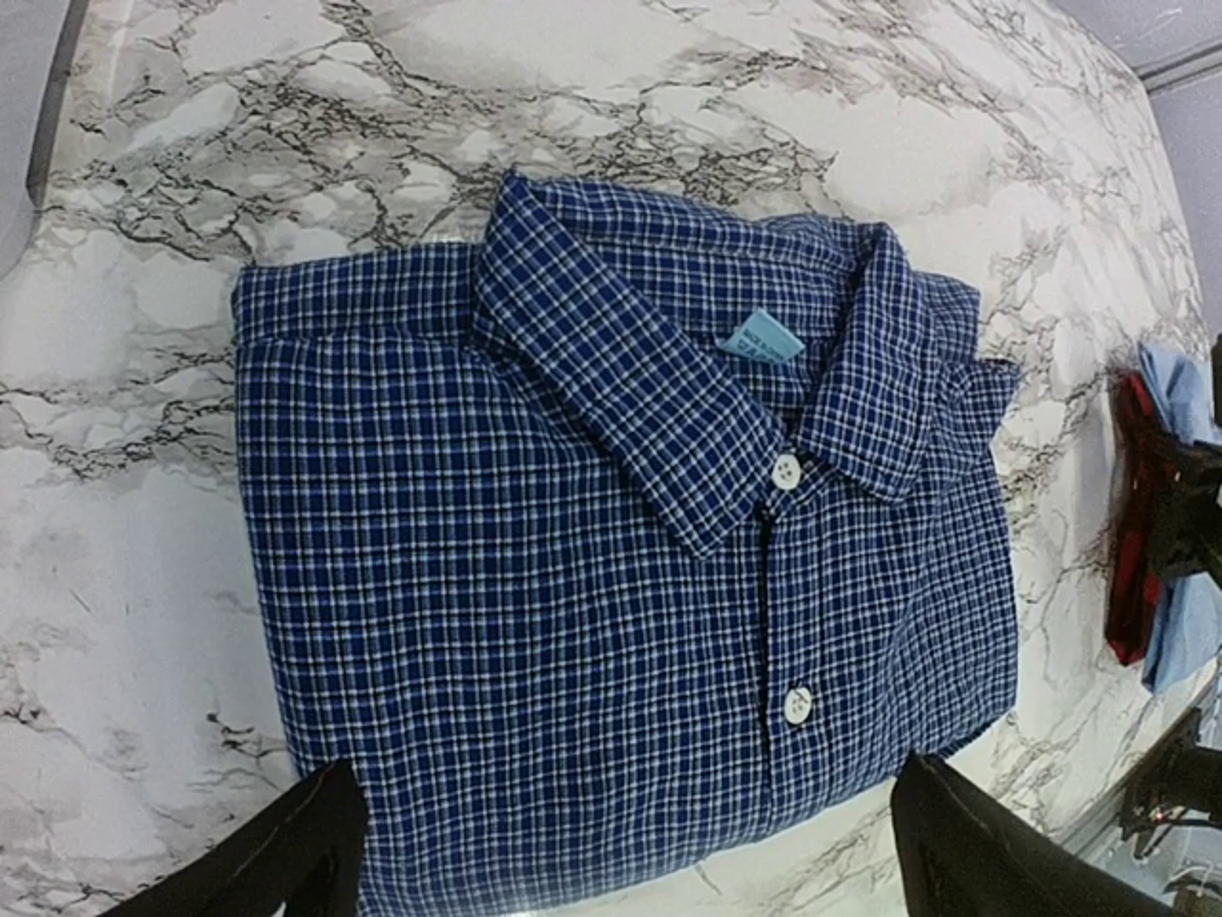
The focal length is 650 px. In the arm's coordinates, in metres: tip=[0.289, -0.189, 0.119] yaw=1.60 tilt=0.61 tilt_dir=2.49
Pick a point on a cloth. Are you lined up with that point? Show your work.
Cloth: at (621, 593)
Where the gripper would land, going straight down: (512, 681)
Error right in the picture ≈ 0.034 m
Error up in the picture ≈ 0.022 m
Picture right, in the arm's axes = (cos(yaw), sin(yaw)) = (cos(1.60), sin(1.60)) = (-0.029, 1.000)
Picture up, in the arm's axes = (-sin(yaw), cos(yaw)) = (-1.000, -0.029)
Move = error right × picture right + error up × picture up = 0.034 × (-0.029, 1.000) + 0.022 × (-1.000, -0.029) = (-0.023, 0.033) m
Target = tip + move = (0.289, -0.189) + (-0.023, 0.033) = (0.266, -0.156) m
Distance to move = √((-0.023)² + 0.033²) = 0.040 m
Lined up (within 0.02 m)? 0.040 ≥ 0.02, so no
